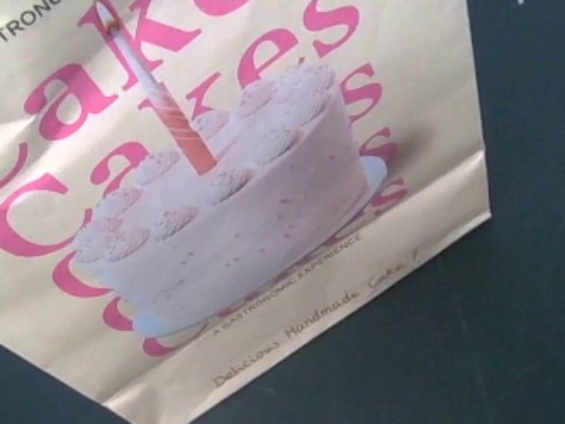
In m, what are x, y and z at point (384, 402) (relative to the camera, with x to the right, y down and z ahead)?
(0.048, 0.090, 0.313)

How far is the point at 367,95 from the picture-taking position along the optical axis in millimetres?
240

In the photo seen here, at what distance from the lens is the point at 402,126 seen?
0.859 ft

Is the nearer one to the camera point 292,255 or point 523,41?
point 292,255

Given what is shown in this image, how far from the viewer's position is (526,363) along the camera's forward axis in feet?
0.997

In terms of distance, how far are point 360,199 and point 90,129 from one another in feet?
0.417

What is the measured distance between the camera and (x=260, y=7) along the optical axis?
7.59 inches

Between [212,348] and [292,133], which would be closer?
[292,133]

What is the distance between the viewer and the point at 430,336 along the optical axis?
1.066ft

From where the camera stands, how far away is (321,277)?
1.019 feet

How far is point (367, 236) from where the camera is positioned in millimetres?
306

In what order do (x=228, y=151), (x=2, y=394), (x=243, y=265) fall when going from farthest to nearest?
(x=2, y=394)
(x=243, y=265)
(x=228, y=151)

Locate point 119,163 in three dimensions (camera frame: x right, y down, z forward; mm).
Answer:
(-50, -15, 201)

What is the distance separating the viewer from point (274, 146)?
0.231 m

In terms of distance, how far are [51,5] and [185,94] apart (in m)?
0.050

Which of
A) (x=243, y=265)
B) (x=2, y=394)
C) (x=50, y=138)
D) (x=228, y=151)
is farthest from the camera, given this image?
(x=2, y=394)

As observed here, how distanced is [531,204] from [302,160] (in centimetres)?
15.9

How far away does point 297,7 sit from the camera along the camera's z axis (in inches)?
7.87

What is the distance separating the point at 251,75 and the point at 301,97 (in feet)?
0.075

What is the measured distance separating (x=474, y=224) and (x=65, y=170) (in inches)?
8.74

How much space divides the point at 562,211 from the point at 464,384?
0.102 m

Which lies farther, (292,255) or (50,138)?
(292,255)

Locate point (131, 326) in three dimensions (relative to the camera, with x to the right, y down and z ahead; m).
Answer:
(-0.061, 0.046, 0.260)
